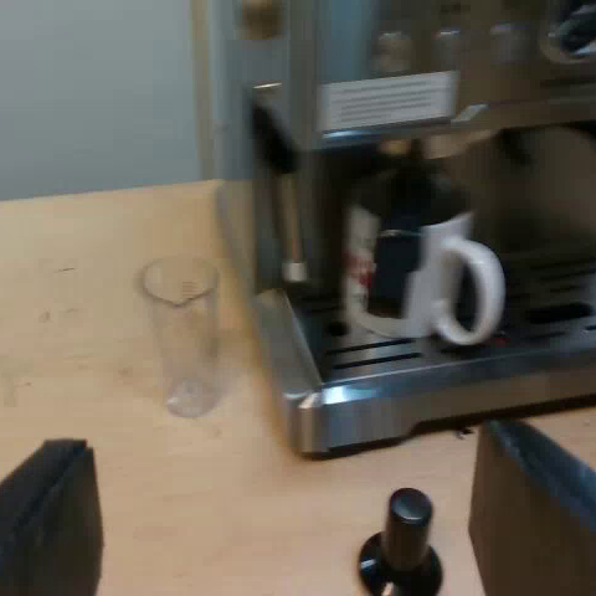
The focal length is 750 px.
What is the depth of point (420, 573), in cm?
42.7
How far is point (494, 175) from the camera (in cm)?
55.9
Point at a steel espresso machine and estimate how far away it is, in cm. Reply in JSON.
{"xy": [520, 96], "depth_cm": 40.0}
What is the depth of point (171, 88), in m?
1.08
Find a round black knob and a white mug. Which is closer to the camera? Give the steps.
Round black knob: at (405, 539), depth ≈ 40.4 cm
White mug: at (446, 248), depth ≈ 48.3 cm
Compare the depths: 40.4 < 48.3
Closer: round black knob
